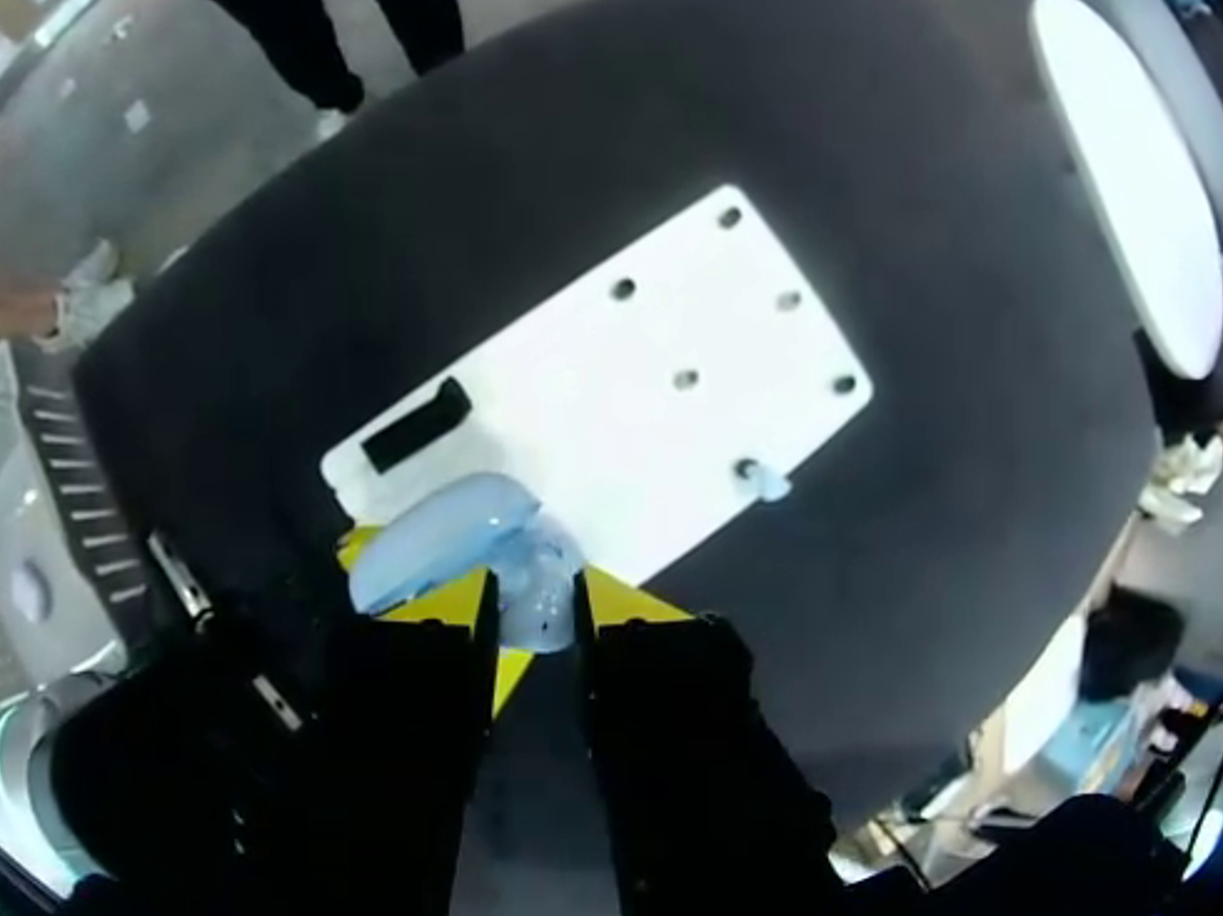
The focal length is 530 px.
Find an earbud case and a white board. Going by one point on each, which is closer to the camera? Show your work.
Earbud case: at (440, 542), depth ≈ 10.2 cm
White board: at (617, 365), depth ≈ 28.5 cm
Depths: 10.2 < 28.5
Closer: earbud case
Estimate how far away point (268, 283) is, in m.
0.296
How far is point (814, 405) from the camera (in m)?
0.284
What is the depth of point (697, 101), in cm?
30.8
